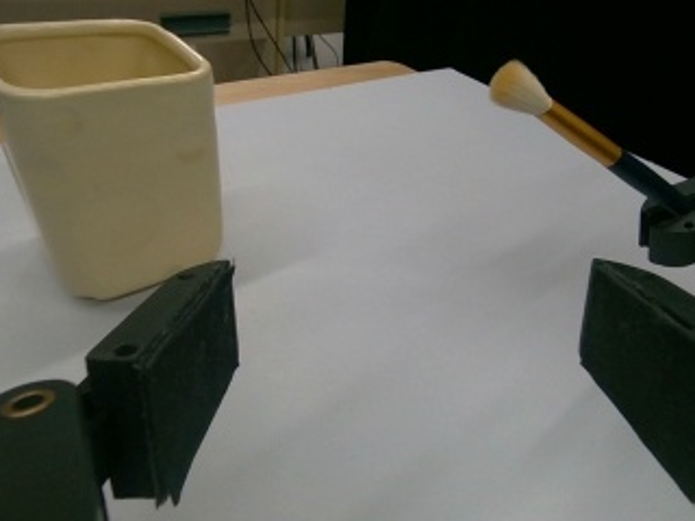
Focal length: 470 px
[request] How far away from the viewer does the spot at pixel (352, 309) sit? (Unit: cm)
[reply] ~25.7cm
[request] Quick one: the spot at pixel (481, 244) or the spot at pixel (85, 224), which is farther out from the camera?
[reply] The spot at pixel (481, 244)
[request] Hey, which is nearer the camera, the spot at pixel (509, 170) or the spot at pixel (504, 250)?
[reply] The spot at pixel (504, 250)
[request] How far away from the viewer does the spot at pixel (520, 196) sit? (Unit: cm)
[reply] ~37.1cm
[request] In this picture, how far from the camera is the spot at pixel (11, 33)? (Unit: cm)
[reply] ~20.9cm
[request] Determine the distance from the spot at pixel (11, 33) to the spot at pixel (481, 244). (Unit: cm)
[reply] ~27.5cm
